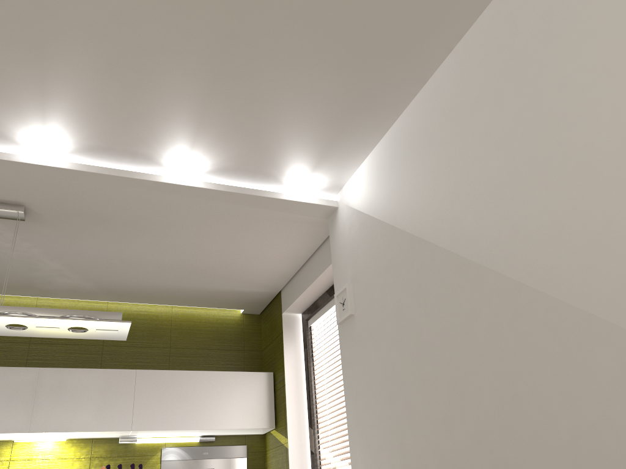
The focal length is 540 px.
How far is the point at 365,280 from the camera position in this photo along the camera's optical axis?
284 centimetres

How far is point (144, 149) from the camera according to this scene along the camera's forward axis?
110 inches

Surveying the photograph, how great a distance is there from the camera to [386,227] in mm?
2696

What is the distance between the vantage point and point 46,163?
2.71 metres

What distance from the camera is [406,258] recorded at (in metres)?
2.48

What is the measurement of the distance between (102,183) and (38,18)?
1012 millimetres

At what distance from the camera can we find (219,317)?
4767 mm

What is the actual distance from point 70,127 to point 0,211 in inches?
30.8

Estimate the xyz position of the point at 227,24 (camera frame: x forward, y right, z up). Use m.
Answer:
(2.12, -0.33, 0.82)

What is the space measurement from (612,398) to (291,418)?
2.92 m

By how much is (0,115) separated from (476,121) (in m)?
2.10

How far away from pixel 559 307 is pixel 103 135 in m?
2.17

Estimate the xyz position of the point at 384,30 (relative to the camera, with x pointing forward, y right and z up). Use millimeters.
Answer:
(2198, 289, 829)

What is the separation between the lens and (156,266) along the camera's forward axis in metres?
3.85

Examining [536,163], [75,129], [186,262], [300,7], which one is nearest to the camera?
[536,163]

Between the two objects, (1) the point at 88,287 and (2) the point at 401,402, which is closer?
(2) the point at 401,402

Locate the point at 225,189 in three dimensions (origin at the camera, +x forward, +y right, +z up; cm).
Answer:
(304, -49, 26)

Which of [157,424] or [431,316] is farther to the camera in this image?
[157,424]

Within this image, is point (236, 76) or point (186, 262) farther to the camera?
point (186, 262)

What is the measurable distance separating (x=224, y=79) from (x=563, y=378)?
5.79 feet

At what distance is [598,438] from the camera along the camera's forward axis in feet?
4.79

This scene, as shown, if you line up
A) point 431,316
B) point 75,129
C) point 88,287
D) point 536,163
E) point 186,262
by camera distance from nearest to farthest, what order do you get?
point 536,163 → point 431,316 → point 75,129 → point 186,262 → point 88,287

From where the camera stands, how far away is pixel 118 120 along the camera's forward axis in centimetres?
257
